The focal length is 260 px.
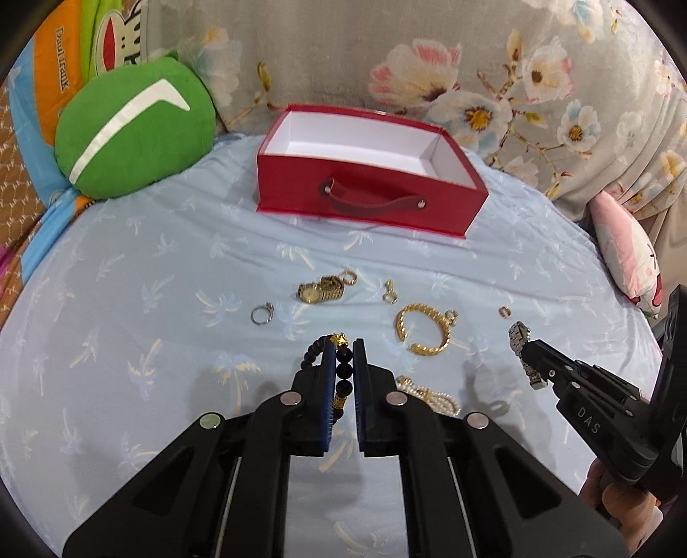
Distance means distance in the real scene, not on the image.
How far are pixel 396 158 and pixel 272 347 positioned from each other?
0.472 metres

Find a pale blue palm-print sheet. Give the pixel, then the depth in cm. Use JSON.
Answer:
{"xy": [150, 266], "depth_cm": 25.5}

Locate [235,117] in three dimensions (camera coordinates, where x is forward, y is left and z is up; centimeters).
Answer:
(48.0, 24.2, 36.3)

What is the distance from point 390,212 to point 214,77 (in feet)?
1.548

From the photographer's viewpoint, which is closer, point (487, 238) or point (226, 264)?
point (226, 264)

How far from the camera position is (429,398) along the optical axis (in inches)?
7.92

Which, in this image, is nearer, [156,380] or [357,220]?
[156,380]

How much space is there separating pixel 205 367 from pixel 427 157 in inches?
22.52

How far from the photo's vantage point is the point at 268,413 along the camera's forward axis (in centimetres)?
6.5

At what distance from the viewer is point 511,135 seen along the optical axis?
49.2 cm

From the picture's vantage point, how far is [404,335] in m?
0.248

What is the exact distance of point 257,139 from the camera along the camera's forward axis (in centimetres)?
47.9

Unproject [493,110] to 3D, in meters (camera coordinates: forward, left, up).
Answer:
(0.439, -0.343, 0.385)

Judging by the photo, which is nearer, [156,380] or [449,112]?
[156,380]

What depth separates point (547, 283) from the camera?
0.364 meters

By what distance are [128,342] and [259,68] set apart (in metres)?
0.528

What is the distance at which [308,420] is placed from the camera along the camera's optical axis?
2.69 inches

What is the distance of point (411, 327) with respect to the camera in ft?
0.855
